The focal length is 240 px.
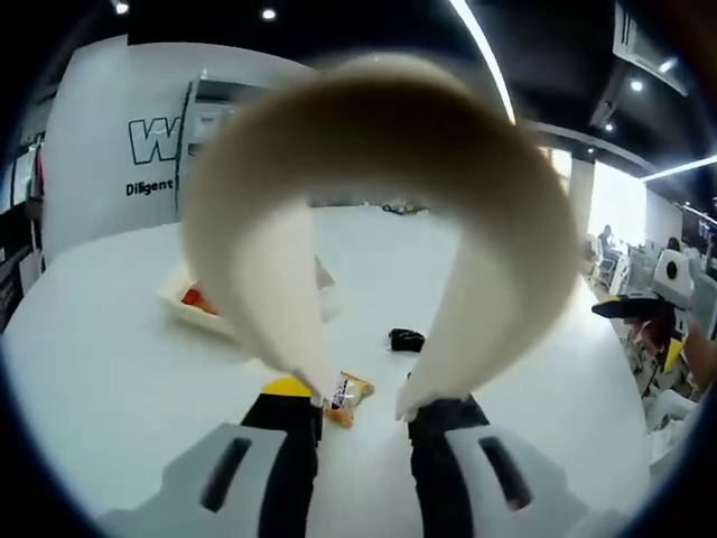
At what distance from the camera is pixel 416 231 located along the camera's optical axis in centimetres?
76.2

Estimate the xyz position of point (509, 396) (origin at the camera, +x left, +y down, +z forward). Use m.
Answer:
(-0.120, 0.104, 0.148)

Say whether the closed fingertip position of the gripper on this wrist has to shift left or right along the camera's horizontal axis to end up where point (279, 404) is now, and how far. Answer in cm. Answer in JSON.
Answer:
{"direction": "left", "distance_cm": 2.9}

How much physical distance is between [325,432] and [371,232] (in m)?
0.585

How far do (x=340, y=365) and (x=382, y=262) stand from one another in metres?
0.272

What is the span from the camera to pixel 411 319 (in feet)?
0.839

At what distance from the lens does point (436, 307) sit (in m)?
0.289

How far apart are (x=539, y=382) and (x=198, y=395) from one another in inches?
11.25

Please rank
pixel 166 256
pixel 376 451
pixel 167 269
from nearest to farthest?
1. pixel 376 451
2. pixel 167 269
3. pixel 166 256

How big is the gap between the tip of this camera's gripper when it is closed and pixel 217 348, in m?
0.136

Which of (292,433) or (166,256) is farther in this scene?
(166,256)

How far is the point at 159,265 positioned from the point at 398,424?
441 millimetres

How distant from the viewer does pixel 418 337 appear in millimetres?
198

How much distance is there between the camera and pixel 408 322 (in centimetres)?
25.1

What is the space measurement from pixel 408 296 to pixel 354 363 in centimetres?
15.0

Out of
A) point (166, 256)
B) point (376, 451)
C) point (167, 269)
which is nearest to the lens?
point (376, 451)

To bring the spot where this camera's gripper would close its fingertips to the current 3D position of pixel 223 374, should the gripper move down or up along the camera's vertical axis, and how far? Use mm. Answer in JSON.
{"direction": "down", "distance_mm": 31}

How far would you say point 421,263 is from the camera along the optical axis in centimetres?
44.9

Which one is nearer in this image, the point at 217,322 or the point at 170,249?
the point at 217,322

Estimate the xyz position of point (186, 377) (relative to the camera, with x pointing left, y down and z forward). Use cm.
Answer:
(13.8, 8.4, 13.2)

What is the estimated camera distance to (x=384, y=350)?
204 millimetres

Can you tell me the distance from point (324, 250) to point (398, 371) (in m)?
0.328

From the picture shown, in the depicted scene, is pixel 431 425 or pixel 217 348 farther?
pixel 217 348

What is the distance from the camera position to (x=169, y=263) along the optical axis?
317 mm

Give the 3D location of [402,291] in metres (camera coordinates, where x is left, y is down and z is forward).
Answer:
(-0.054, 0.030, 0.321)

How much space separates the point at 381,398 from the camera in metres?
0.152

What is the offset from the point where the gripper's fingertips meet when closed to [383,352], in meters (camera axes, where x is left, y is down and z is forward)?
(-0.020, 0.023, 0.077)
